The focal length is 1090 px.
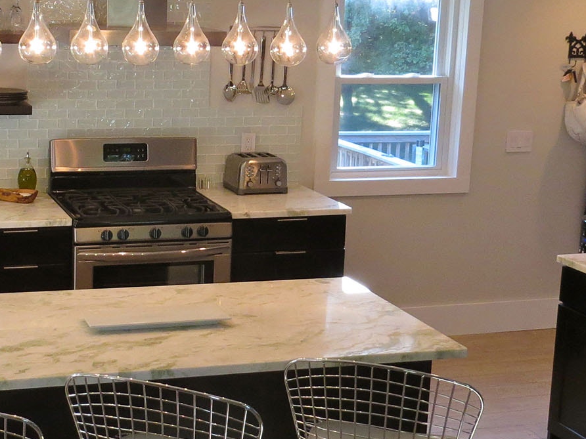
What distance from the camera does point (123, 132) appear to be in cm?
560

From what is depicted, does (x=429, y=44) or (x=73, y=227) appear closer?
(x=73, y=227)

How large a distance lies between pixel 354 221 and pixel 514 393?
132cm

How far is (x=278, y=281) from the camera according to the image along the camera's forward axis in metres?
4.12

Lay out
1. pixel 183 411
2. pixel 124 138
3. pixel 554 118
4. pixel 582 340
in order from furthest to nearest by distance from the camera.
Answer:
1. pixel 554 118
2. pixel 124 138
3. pixel 582 340
4. pixel 183 411

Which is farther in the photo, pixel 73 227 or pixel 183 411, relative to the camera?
pixel 73 227

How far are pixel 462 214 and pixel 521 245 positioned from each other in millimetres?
459

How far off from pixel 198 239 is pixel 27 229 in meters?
0.82

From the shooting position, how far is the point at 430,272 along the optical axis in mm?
6479

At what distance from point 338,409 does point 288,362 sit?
22 centimetres

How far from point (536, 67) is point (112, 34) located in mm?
2640

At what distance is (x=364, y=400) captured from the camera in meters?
3.12

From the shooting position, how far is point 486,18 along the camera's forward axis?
249 inches

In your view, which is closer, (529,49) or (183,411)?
(183,411)

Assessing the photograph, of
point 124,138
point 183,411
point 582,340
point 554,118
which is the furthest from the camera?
point 554,118

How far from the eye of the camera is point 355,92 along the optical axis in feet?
20.5

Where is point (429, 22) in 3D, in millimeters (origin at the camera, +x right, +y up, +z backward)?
(758, 1113, -6323)

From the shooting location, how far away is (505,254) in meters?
6.66

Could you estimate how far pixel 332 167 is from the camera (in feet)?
20.3

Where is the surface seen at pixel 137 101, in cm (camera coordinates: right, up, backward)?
(-80, 61, -561)

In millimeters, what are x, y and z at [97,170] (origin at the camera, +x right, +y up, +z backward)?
(-1000, 254, -5514)

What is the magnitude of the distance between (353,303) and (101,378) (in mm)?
1273

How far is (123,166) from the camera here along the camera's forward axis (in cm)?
556
